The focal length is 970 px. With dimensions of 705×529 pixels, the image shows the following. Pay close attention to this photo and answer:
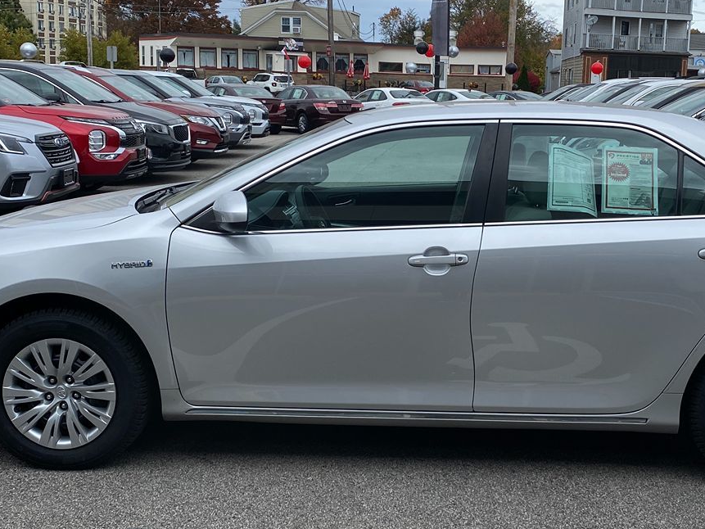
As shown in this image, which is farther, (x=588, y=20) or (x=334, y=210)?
(x=588, y=20)

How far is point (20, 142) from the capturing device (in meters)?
10.3

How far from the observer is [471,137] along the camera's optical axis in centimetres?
413

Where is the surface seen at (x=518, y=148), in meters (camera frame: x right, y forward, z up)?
(0.71, 4.08, 0.49)

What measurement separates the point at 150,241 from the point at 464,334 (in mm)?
1361

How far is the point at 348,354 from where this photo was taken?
13.3ft

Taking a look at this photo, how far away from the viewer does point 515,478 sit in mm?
4177

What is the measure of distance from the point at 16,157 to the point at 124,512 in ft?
22.9

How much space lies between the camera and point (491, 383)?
13.2 ft

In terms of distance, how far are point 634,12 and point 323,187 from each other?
68.6 m

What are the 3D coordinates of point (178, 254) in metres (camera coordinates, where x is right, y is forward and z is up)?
(-0.72, 4.09, 0.04)

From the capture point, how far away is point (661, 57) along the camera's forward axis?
228ft

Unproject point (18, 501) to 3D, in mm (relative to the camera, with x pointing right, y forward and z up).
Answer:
(-1338, 4066, -952)

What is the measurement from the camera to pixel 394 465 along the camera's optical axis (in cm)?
434

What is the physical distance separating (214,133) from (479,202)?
13509mm

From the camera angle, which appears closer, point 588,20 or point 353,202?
point 353,202

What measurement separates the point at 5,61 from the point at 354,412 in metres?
13.8

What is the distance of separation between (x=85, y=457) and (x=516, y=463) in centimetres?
187

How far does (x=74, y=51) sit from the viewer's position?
7311 cm

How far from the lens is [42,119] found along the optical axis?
1260 cm
